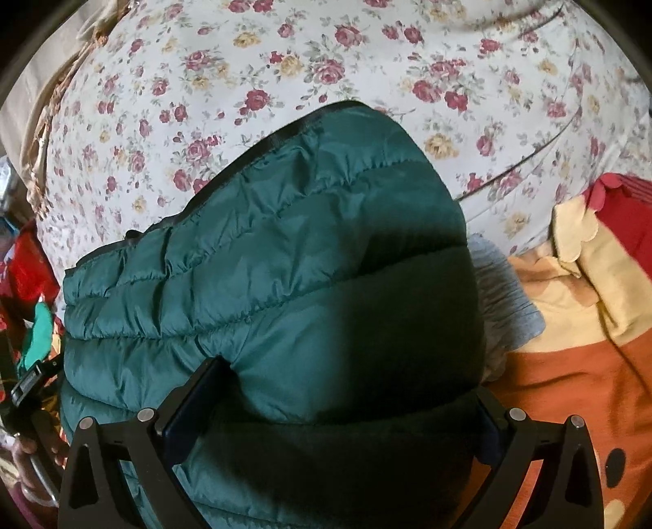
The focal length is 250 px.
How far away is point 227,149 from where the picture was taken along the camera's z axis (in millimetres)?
205

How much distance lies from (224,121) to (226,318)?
0.210 meters

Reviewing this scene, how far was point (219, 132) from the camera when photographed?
0.654ft

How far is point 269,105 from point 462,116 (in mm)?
173

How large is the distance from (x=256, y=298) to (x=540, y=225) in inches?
9.85

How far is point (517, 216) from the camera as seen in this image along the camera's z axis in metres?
0.174

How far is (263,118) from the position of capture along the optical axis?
0.627 feet

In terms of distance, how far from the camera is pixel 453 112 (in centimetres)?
15.3

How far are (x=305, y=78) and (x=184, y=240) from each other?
0.183m

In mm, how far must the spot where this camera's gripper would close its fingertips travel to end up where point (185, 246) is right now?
106

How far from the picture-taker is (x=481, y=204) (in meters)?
0.175

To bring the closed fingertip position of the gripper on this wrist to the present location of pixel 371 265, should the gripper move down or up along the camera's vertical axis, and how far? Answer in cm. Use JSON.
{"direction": "up", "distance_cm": 4.4}

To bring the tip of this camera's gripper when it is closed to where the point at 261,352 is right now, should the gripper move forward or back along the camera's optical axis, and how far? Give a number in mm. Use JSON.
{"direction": "back", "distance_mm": 40}

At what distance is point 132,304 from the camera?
0.123m

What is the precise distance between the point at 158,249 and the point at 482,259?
222 mm

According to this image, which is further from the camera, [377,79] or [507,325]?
[377,79]

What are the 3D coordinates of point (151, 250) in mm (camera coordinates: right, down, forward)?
(-125, -27, 146)

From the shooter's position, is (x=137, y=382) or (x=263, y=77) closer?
(x=137, y=382)

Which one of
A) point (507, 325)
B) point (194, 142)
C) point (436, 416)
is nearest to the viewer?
point (436, 416)

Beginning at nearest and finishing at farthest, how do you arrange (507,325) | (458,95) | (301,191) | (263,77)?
(301,191) < (507,325) < (458,95) < (263,77)

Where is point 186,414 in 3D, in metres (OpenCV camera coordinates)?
(-0.049, 0.043, 0.069)

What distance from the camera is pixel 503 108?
0.442 feet

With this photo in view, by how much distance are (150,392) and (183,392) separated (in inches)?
1.86

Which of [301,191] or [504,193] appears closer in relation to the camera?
[301,191]

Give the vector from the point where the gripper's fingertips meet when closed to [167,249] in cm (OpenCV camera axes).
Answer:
(-10.7, -6.2, 1.1)

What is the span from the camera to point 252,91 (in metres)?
0.181

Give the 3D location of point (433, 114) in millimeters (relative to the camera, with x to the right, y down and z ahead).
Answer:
(88, -145, 159)
